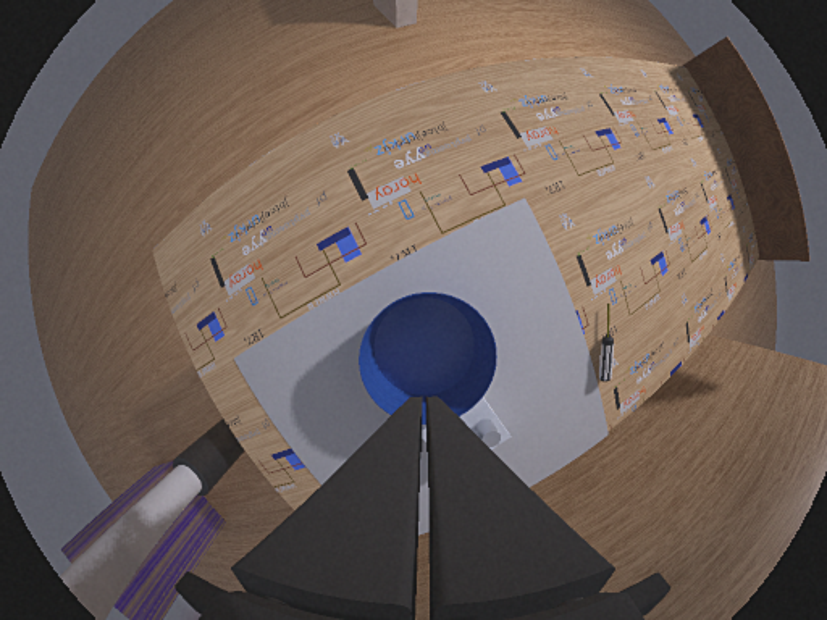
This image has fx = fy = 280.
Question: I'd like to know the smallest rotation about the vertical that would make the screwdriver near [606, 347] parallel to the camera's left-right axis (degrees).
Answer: ~84 degrees

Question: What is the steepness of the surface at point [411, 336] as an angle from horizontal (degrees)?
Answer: ~0 degrees

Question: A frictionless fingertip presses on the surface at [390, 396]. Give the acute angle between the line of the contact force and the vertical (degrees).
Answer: ~81 degrees

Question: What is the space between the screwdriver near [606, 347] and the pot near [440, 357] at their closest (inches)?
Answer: ~7.4 inches

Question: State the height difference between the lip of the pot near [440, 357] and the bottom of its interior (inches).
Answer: ~2.3 inches

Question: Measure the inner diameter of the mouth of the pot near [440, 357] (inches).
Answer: ~5.3 inches

